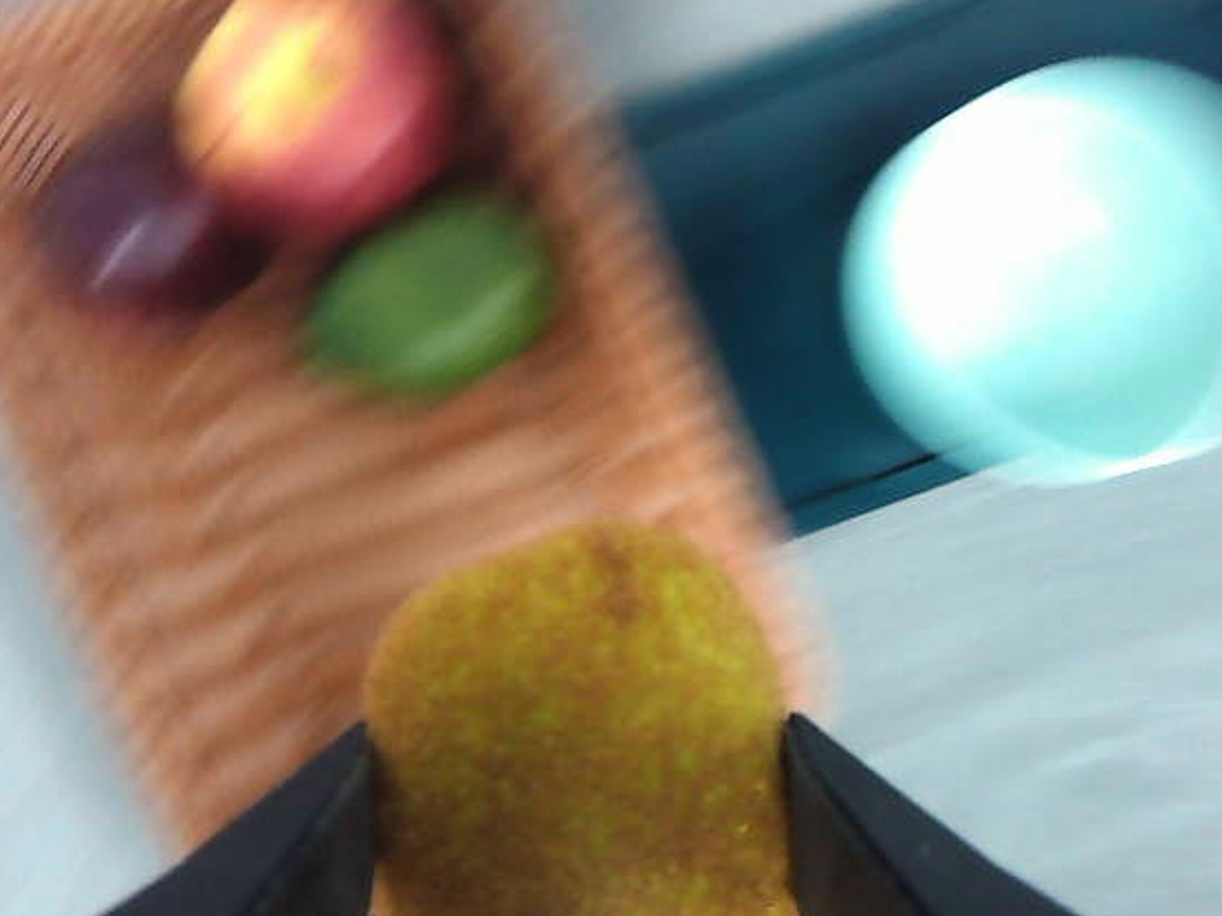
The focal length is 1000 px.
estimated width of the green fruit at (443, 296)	5.3 centimeters
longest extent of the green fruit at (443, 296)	8.1 centimeters
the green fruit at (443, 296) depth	30.1 centimeters
